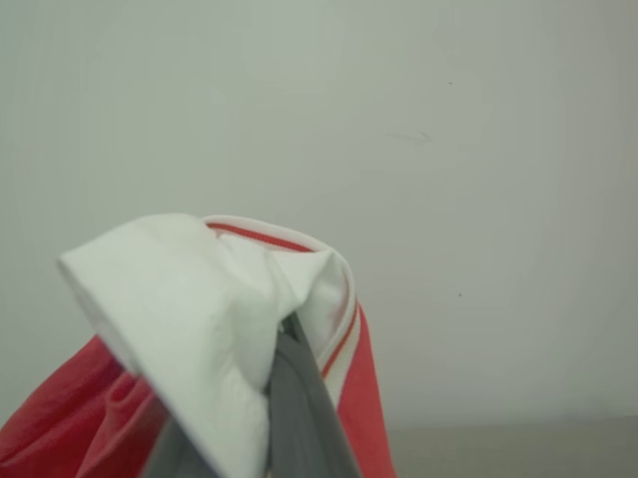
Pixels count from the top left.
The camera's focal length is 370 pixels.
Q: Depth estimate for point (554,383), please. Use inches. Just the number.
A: 26.2
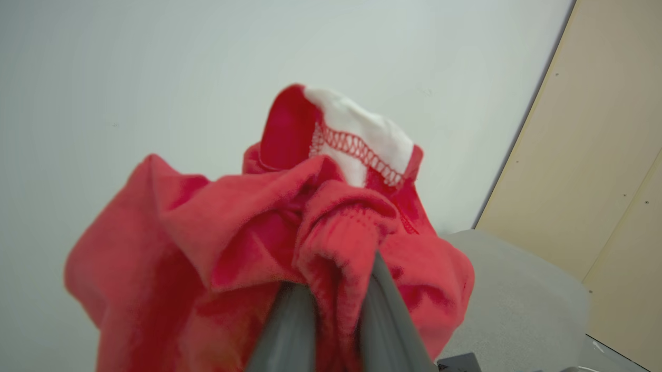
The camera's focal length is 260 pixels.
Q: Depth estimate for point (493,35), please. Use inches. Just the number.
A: 36.4
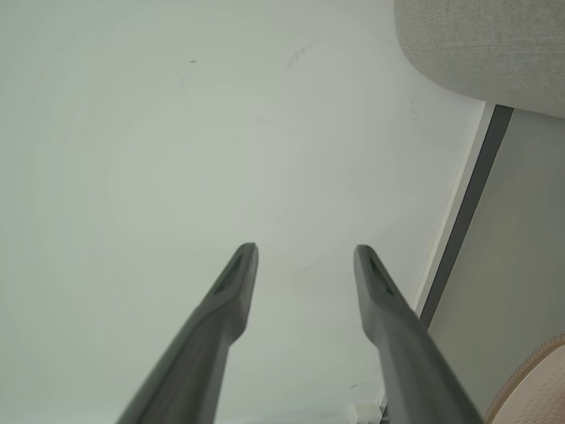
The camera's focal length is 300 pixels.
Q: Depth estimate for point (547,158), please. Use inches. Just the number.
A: 18.8
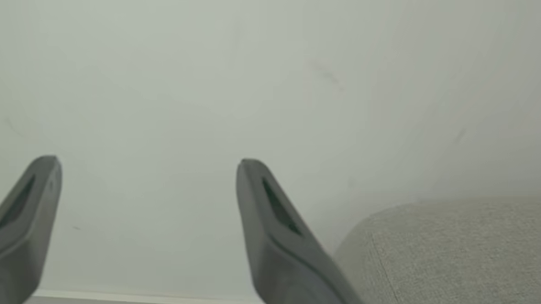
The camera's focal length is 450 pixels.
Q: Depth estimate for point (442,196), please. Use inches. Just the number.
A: 25.8
